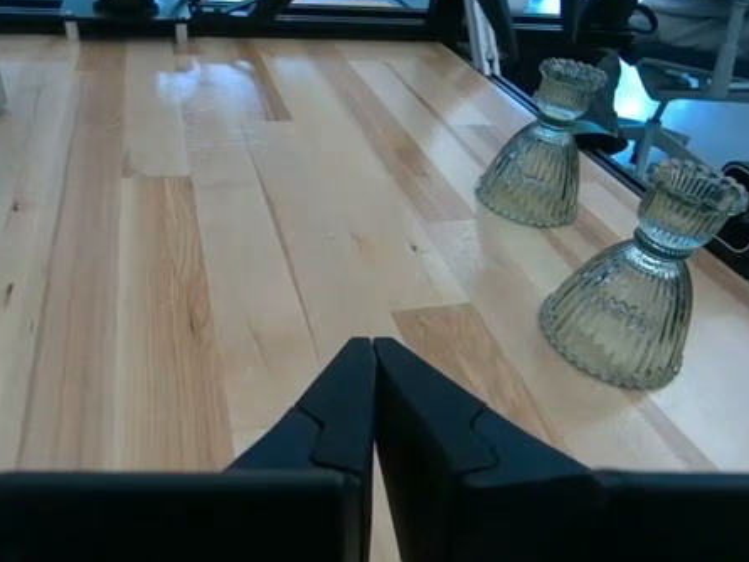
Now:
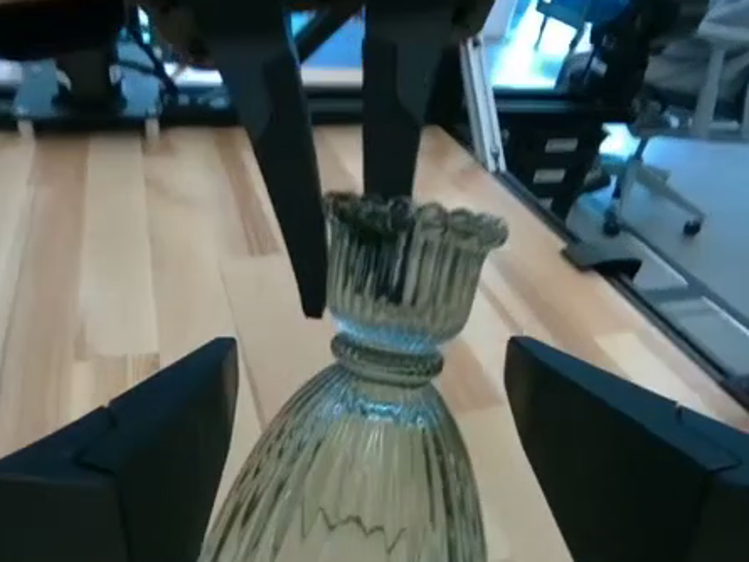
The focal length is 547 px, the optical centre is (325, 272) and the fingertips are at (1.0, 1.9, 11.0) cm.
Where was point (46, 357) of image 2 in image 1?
[99, 173]
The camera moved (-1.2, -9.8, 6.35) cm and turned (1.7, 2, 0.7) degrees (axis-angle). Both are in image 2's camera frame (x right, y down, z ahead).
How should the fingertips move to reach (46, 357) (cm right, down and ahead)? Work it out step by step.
Same point in image 1: (99, 173)
Lens distortion: small
Corrected for the turn = (99, 173) rotated by (-1.7, -2, -0.7) degrees = (76, 191)
Parallax in y = 191 - 357 = -166 px
Pixels from centre = 191 - 272 = -81 px
Depth = (focal length × move down - pixels from centre × move ahead) / parallax = (547 × (-9.8) - (-81) × 6.35) / (-166) = (-5360.6 - (-514.35)) / (-166) = -4846.25 / (-166) = 29.2 cm
Right of the camera = (x - centre x) × depth / focal length = (46 - 325) × 29.2 / 547 = -14.9 cm
Down from the camera = (y - centre y) × depth / focal length = (357 - 272) × 29.2 / 547 = 4.5 cm
From the fingertips = (right, down, depth) - fingertips = (-14.9, 4.5, 29.2) - (1.0, 1.9, 11.0) = (-15.9, 2.6, 18.2) cm
Would the fingertips close on that exact spot? no
